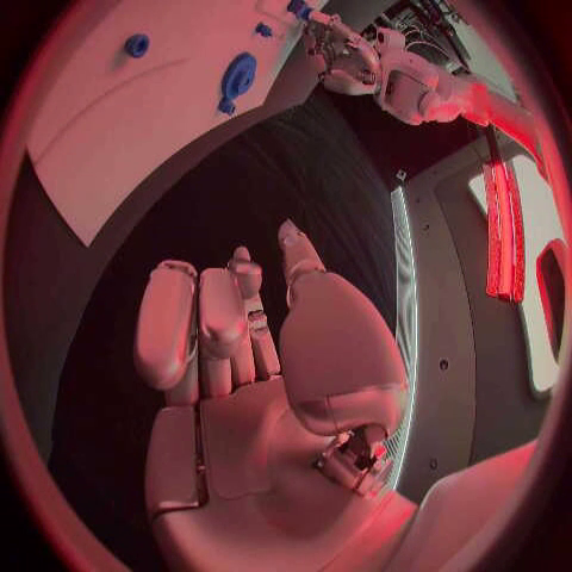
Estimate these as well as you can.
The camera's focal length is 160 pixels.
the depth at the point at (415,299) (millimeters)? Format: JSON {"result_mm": 1589}
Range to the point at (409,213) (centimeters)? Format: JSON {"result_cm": 206.2}
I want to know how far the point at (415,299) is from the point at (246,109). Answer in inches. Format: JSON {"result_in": 88.0}
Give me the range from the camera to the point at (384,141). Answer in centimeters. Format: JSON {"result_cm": 202.5}
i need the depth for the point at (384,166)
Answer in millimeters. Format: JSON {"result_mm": 2345}
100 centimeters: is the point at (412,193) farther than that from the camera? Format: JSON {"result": true}
